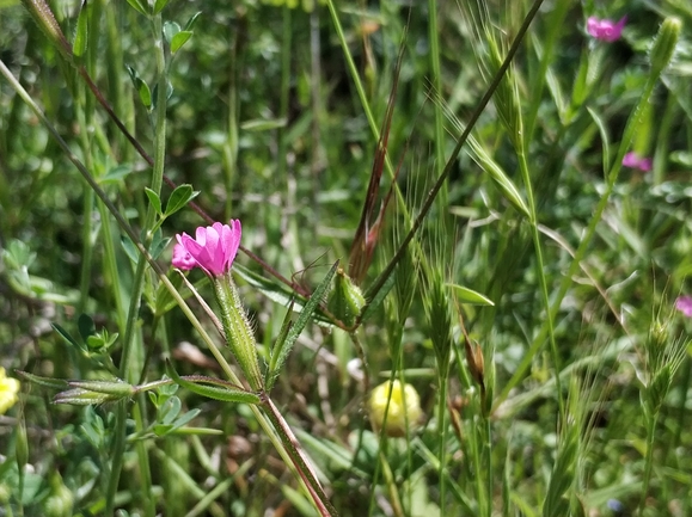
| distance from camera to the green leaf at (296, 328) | 13cm |
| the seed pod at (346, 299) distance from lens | 15cm |
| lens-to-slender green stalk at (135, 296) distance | 14cm |
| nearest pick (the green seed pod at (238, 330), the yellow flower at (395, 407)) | the green seed pod |
